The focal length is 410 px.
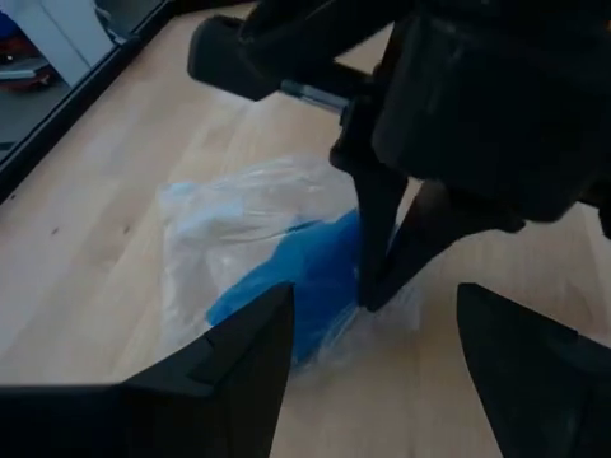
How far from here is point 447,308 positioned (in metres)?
0.212

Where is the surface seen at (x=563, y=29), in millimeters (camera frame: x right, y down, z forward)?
(52, -40, 78)

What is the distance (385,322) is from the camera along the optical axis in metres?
0.216

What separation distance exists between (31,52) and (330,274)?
121.88 inches

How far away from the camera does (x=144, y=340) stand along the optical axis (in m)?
0.251

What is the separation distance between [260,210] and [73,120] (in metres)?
0.299

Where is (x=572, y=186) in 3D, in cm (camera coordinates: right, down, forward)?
(5.8, -0.9, 8.5)

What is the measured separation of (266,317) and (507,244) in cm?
18.9

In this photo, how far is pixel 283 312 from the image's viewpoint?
92 mm

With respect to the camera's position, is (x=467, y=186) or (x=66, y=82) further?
(x=66, y=82)

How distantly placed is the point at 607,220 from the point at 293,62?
4.50 inches

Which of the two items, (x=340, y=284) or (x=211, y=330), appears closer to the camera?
(x=211, y=330)

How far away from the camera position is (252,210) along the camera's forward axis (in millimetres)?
293

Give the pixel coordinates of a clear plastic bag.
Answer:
[248,222]

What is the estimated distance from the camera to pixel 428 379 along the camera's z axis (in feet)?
0.627

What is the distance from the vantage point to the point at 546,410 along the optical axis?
0.065 meters

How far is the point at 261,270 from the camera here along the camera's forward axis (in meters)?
0.202

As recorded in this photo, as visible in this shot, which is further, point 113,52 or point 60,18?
point 60,18
